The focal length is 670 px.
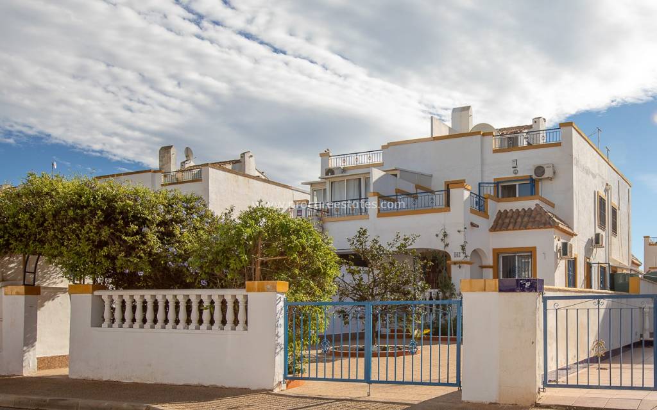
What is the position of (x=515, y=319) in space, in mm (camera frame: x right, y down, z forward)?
(2399, 1477, 8586)

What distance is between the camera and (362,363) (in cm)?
1398

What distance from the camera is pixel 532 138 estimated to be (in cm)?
2850

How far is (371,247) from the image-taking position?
59.9 feet

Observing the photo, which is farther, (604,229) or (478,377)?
(604,229)

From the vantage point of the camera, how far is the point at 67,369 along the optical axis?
1380 cm

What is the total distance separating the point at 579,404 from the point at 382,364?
5.97 m

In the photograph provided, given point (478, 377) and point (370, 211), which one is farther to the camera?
point (370, 211)

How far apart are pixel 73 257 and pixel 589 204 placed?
2252 cm

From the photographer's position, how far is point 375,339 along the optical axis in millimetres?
18812

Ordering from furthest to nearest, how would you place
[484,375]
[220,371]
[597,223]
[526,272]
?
[597,223] → [526,272] → [220,371] → [484,375]

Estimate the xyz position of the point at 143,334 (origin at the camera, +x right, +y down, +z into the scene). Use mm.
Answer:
(-3110, 2183, 11250)

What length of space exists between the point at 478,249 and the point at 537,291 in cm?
1545

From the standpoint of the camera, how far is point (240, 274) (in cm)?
1125

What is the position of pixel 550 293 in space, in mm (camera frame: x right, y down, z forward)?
(3753, 1494, 11336)

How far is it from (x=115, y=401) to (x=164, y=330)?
175cm

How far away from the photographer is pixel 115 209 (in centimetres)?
1195

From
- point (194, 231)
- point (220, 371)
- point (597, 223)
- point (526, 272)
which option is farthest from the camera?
point (597, 223)

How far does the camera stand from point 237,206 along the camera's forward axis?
31.6 meters

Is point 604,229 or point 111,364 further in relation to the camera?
point 604,229

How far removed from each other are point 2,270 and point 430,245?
45.1 ft

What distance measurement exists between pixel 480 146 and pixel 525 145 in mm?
2148

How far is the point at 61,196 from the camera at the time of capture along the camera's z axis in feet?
39.7
